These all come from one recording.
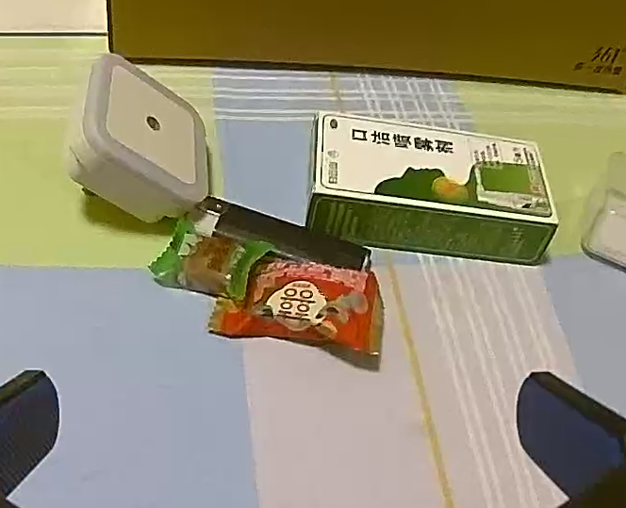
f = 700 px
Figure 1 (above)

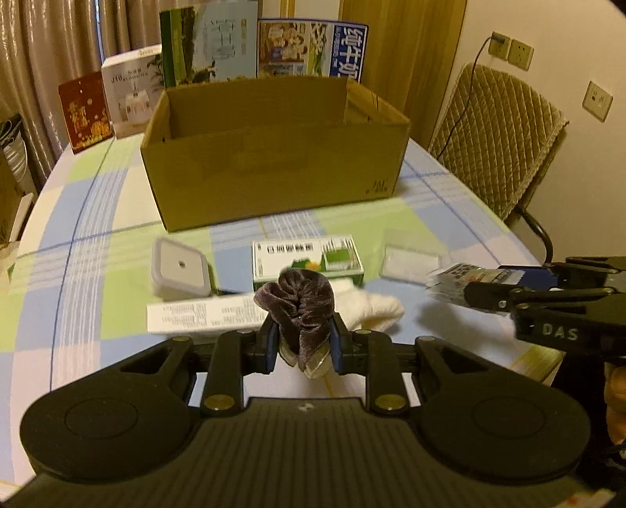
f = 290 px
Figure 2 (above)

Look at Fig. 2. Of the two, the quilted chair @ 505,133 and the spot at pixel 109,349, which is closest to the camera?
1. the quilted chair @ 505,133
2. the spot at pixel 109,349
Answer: 2
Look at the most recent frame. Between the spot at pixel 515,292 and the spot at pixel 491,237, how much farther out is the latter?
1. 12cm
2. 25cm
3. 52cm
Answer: 2
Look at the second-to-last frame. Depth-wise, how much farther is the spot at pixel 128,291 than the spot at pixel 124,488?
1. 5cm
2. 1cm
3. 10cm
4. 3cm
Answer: 1
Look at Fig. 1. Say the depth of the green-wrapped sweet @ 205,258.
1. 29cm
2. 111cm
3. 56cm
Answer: 1
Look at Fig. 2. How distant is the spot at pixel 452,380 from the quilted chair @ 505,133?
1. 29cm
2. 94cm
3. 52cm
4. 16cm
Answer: 2
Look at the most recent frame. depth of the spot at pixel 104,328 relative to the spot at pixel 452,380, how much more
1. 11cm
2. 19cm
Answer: 2
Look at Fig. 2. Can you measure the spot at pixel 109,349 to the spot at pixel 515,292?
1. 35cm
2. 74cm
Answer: 1
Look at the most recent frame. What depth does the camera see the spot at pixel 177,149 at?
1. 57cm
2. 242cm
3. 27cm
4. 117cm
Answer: 3
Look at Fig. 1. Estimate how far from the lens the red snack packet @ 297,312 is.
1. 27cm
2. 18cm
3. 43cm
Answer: 1
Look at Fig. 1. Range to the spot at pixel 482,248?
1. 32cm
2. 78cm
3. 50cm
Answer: 1
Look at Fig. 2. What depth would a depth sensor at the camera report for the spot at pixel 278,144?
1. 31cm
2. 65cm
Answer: 1
